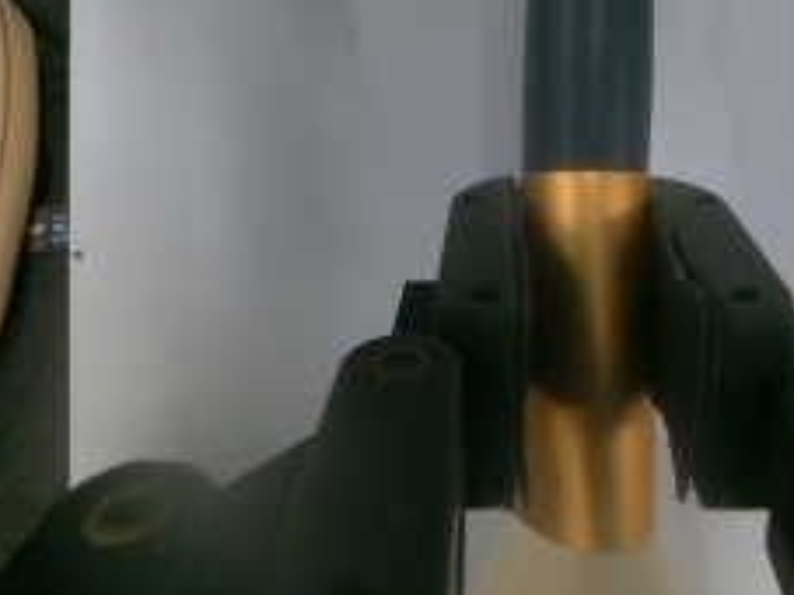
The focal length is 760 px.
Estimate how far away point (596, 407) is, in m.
0.081
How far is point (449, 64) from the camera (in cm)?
15.9
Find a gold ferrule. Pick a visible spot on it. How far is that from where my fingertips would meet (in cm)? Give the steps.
Where the fingertips would meet: at (573, 239), depth ≈ 11.2 cm
Gold ferrule: at (589, 414), depth ≈ 8.1 cm
Forward = object depth - fingertip depth = 8.1 - 11.2 = -3.1 cm
Right of the fingertips ≈ -0.1 cm
Down from the fingertips ≈ 1.7 cm
Distance = √(forward² + right² + down²) = √((-3.1)² + (-0.1)² + 1.7²) = 3.5 cm
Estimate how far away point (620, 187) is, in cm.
8.2
